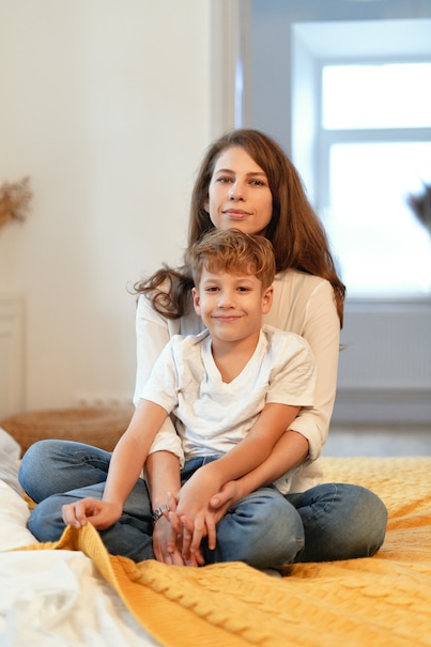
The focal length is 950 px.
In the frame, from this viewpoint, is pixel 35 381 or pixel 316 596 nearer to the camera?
pixel 316 596

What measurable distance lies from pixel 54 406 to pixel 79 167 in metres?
1.04

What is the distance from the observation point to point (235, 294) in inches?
63.8

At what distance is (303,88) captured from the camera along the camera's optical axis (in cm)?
577

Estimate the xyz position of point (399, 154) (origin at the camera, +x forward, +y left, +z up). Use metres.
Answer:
(5.88, -1.14, 1.04)

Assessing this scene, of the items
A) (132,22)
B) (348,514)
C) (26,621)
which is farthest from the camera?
(132,22)

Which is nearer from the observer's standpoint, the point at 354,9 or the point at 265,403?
the point at 265,403

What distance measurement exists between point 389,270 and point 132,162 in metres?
2.38

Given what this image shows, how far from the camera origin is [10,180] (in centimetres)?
407

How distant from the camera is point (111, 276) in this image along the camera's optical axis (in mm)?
4093

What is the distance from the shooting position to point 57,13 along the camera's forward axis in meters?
4.02

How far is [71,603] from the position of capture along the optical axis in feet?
3.88

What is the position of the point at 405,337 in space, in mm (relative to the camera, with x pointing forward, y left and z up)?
(5534, -1105, -81)

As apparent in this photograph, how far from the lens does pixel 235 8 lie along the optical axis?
3.94 m

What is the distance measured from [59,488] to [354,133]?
15.1ft

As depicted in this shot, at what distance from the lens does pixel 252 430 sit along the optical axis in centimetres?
159

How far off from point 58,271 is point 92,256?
163mm

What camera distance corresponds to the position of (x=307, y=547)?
1602 mm

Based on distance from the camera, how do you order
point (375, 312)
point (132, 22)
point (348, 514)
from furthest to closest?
1. point (375, 312)
2. point (132, 22)
3. point (348, 514)

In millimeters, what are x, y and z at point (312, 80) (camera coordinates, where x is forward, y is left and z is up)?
(5896, -602, 1501)

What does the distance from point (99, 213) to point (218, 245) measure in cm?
252

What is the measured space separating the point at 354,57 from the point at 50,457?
476 centimetres

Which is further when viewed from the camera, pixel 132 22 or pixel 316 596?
pixel 132 22
